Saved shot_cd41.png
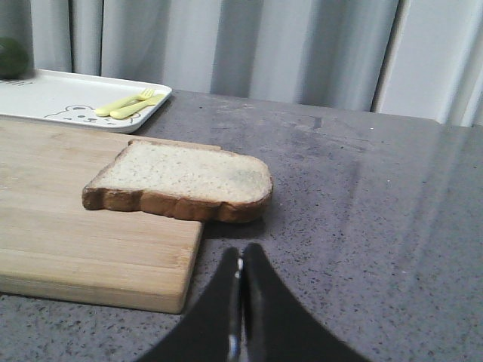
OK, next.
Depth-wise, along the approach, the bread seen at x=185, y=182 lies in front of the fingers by 17.7cm.
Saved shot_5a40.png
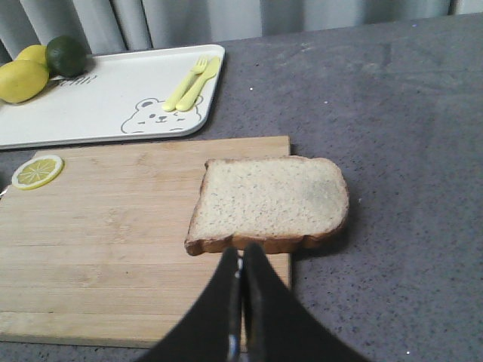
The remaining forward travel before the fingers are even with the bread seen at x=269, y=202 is 20.5cm.
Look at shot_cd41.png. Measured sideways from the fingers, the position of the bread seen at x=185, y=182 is 4.7cm left.
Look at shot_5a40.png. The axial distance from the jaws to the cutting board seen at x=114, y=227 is 22.2cm.
